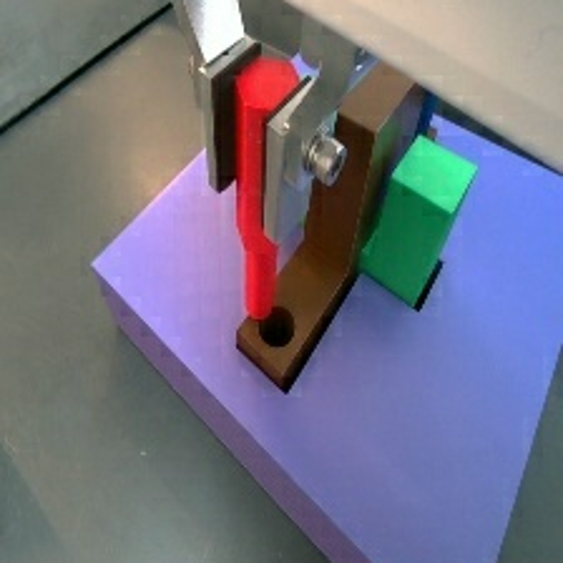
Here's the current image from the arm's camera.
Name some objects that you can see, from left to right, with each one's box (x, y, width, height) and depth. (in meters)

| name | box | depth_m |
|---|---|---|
| brown bracket | [236, 63, 189, 329] | 0.164 |
| green block | [359, 136, 119, 171] | 0.180 |

